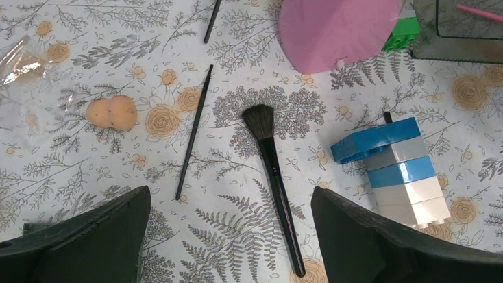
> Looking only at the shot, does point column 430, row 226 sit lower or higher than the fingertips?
Lower.
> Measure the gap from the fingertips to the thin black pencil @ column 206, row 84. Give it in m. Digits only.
0.23
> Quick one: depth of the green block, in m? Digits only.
0.33
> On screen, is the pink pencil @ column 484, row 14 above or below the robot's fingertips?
Above.
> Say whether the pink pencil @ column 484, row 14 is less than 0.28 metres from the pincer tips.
Nope.
